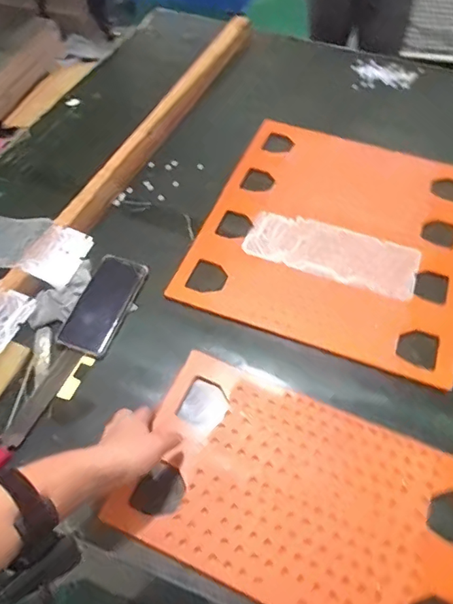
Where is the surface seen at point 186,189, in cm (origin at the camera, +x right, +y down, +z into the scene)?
(-7.3, -21.0, 90.8)

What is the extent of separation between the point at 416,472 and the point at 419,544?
0.080 metres

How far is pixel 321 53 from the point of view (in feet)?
3.310

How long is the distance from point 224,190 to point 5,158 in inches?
17.00

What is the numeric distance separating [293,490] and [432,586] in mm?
175

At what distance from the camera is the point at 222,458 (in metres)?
0.635

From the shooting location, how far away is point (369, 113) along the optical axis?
3.526 feet

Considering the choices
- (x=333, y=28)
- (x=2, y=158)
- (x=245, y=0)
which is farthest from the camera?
(x=245, y=0)

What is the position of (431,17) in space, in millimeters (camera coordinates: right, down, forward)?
(842, -1171, 1891)

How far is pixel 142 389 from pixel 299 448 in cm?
22.9

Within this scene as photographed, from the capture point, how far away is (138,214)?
861mm

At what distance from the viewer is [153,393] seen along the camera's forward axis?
2.309ft

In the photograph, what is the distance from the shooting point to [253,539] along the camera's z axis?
22.93 inches

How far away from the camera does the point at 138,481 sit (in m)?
0.624

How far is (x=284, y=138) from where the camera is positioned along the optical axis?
97.1 centimetres

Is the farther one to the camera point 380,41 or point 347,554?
point 380,41

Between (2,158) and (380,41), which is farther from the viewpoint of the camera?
(380,41)

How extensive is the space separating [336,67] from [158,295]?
0.662 metres

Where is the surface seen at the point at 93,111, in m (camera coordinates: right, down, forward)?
(-0.280, -0.403, 1.034)

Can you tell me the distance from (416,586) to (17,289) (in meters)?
0.638

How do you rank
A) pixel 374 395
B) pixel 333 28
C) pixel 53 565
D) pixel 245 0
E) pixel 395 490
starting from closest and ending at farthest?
pixel 53 565
pixel 395 490
pixel 374 395
pixel 333 28
pixel 245 0

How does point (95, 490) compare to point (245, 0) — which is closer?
point (95, 490)

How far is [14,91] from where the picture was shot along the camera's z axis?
3.527 feet
